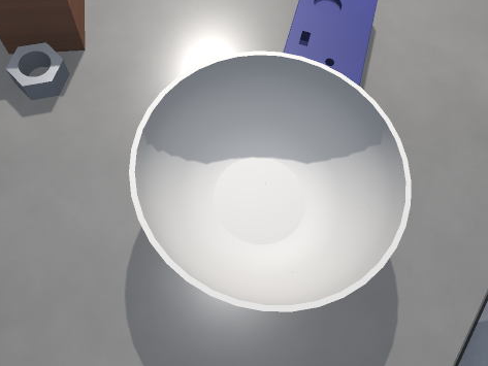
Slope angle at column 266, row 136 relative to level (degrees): 36
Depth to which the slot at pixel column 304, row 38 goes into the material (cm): 1
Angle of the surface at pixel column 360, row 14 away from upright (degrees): 90
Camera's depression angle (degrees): 67
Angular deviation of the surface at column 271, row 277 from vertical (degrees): 45
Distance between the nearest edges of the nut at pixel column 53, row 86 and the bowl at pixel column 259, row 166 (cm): 9
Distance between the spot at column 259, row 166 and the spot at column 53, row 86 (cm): 15
